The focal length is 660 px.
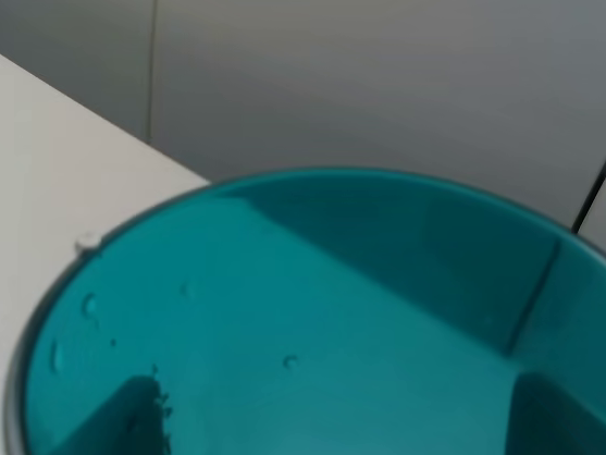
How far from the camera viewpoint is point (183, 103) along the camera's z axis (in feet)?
1.81

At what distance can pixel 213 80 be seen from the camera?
52.0 centimetres

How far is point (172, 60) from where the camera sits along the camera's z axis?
21.01 inches

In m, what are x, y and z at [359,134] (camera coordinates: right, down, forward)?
(0.040, -0.066, 0.468)

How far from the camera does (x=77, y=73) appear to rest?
23.86 inches

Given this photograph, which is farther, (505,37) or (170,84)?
(170,84)

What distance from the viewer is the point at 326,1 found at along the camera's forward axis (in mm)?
432

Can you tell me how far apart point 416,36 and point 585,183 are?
135 mm

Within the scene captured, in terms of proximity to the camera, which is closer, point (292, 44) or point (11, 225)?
point (11, 225)

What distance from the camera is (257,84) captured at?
1.634ft

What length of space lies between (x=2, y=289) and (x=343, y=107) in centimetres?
25.6

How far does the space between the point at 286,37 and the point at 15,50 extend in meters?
0.33

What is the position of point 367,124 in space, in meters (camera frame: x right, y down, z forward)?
(0.045, -0.072, 0.460)

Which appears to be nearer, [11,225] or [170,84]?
[11,225]

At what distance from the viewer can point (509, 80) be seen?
388 mm

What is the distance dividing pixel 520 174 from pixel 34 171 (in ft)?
0.94

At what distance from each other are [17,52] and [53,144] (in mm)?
313

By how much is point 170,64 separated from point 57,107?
0.14 meters

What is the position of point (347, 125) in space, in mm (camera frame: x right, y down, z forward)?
(32, -72, 470)

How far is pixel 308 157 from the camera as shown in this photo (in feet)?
1.66

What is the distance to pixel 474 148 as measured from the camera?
1.389 ft
